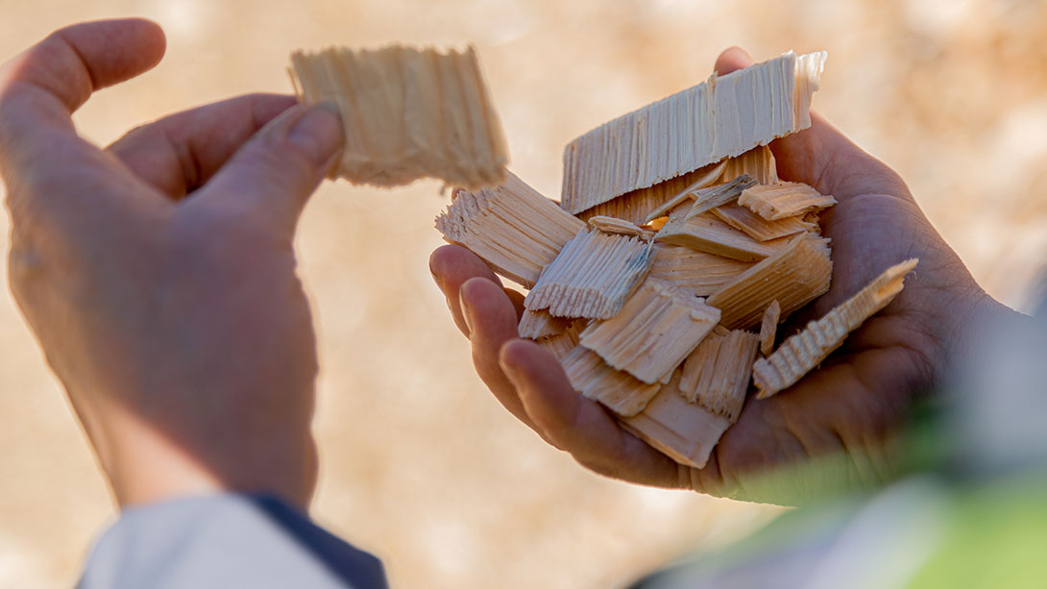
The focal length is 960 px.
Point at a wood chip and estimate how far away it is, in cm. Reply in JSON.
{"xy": [690, 129], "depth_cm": 29.3}
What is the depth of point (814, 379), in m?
0.253
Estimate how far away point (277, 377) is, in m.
0.181
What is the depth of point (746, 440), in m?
0.252
